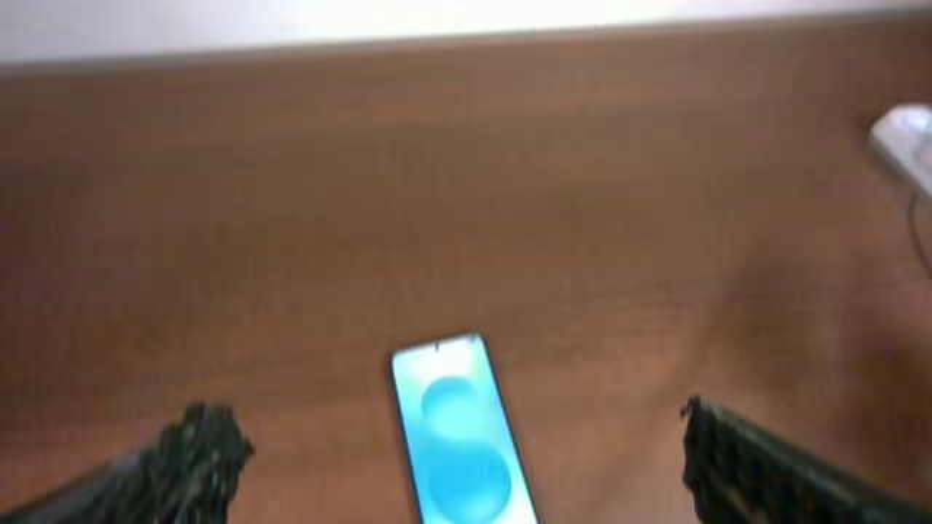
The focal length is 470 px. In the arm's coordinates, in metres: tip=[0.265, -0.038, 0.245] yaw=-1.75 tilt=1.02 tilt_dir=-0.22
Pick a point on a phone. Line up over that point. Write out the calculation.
Phone: at (471, 485)
Spot straight below the gripper: (441, 518)
Offset right in the image ≈ 0.019 m
Offset up in the image ≈ 0.020 m
Image right, in the arm's axes = (cos(yaw), sin(yaw)) = (cos(-1.75), sin(-1.75)) = (-0.178, -0.984)
Image up, in the arm's axes = (-sin(yaw), cos(yaw)) = (0.984, -0.178)
Move = offset right × image right + offset up × image up = 0.019 × (-0.178, -0.984) + 0.020 × (0.984, -0.178) = (0.016, -0.022) m
Goal = tip + move = (0.265, -0.038) + (0.016, -0.022) = (0.281, -0.060) m
Distance to move = √(0.016² + (-0.022)²) = 0.027 m
Lined up already (within 0.02 m)? 0.027 ≥ 0.02, so no
